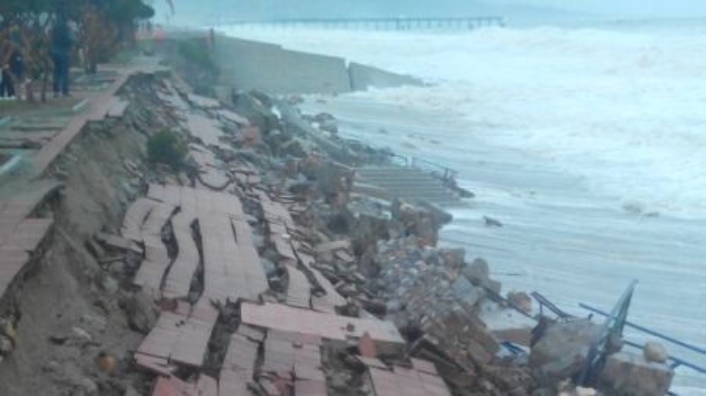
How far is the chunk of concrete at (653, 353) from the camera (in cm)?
824.2
